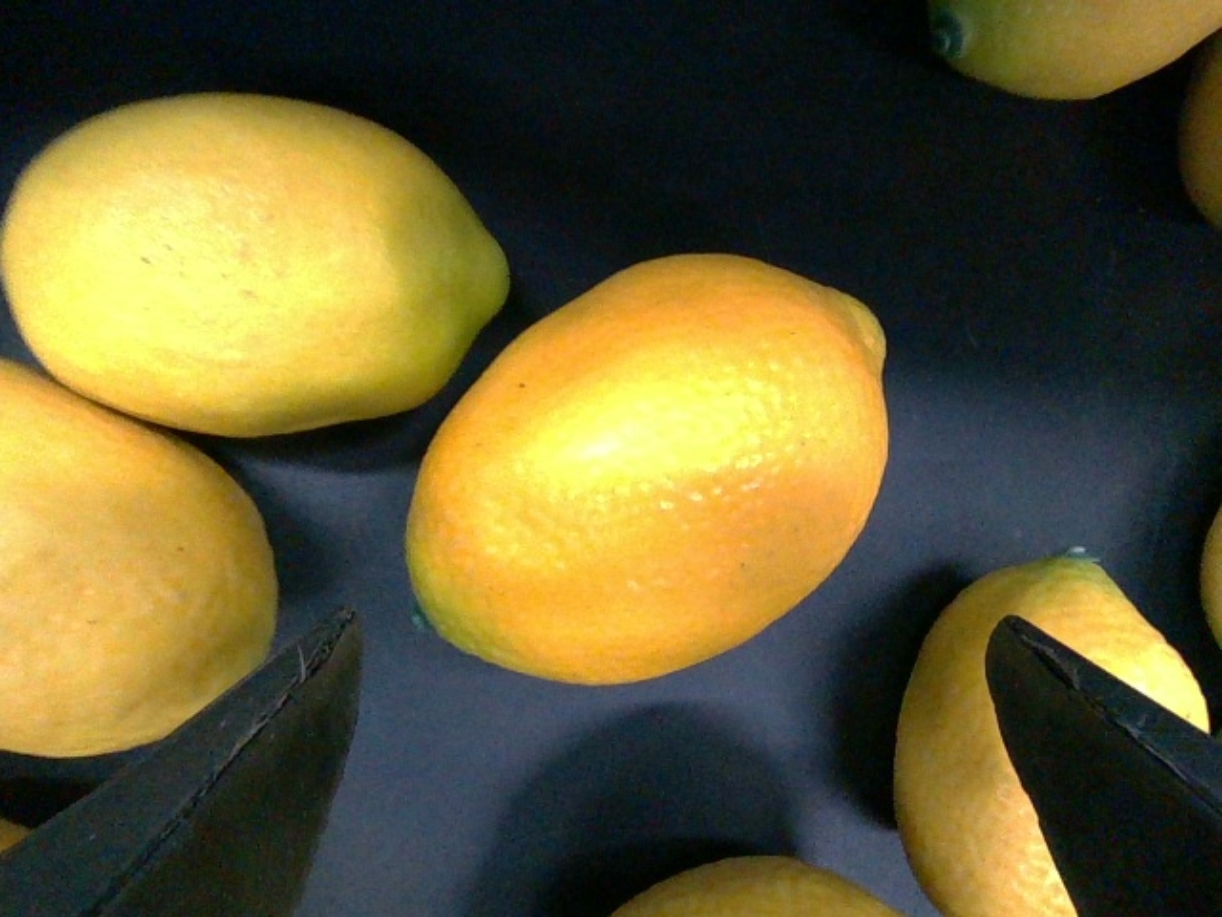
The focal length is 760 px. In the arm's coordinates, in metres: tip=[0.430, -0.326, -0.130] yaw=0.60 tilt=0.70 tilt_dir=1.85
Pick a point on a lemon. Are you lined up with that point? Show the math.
Lemon: at (652, 470)
Going straight down, the gripper lands at: (642, 630)
Error right in the image: about -0.003 m
Error up in the image: about 0.023 m
Image right, in the arm's axes = (cos(yaw), sin(yaw)) = (cos(0.60), sin(0.60)) = (0.825, 0.565)
Image up, in the arm's axes = (-sin(yaw), cos(yaw)) = (-0.565, 0.825)
Move = error right * image right + error up * image up = -0.003 * (0.825, 0.565) + 0.023 * (-0.565, 0.825) = (-0.015, 0.017) m
Goal = tip + move = (0.430, -0.326) + (-0.015, 0.017) = (0.415, -0.309) m
Length of the move = sqrt((-0.015)^2 + 0.017^2) = 0.023 m
Lined up (within 0.02 m)? 0.023 >= 0.02, so no
